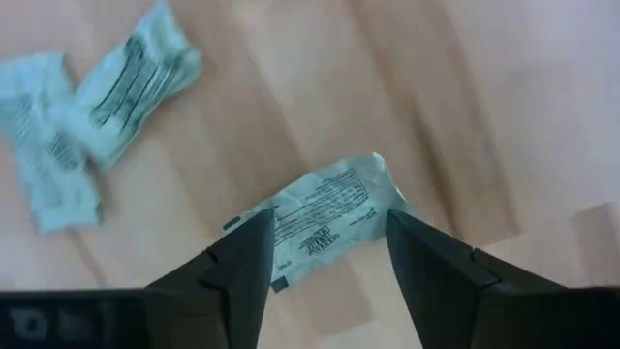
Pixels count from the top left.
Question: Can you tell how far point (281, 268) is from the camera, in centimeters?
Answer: It's about 11.4 cm away.

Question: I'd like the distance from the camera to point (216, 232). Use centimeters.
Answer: 11.5 cm from the camera.

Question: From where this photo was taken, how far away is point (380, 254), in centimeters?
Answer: 11.2 cm.

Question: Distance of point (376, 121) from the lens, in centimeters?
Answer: Depth: 10.1 cm.

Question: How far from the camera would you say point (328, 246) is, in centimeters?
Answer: The depth is 11.1 cm.

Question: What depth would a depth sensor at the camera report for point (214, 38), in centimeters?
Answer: Estimated at 10.0 cm.

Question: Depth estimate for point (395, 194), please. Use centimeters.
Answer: Roughly 10.6 cm.

